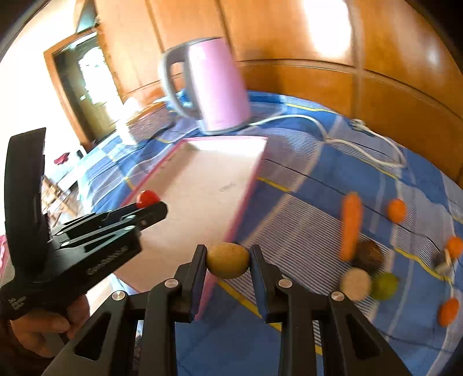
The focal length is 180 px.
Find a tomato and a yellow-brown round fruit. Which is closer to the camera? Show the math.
Tomato: at (148, 198), depth ≈ 17.1 cm
Yellow-brown round fruit: at (228, 261), depth ≈ 10.3 cm
Compare the depths: 10.3 < 17.1
Answer: yellow-brown round fruit
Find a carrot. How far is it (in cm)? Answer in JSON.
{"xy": [352, 223], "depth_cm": 17.1}
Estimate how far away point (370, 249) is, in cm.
14.2
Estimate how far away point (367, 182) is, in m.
0.223
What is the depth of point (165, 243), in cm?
22.2
